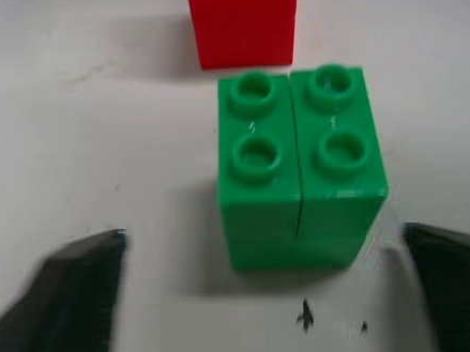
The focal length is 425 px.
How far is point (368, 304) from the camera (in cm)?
10.5
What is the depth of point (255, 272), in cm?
11.0
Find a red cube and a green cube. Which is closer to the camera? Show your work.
Red cube: pixel (240, 10), depth ≈ 12.2 cm
Green cube: pixel (299, 164), depth ≈ 8.6 cm
Depths: 8.6 < 12.2
Answer: green cube
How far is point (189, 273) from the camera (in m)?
0.112
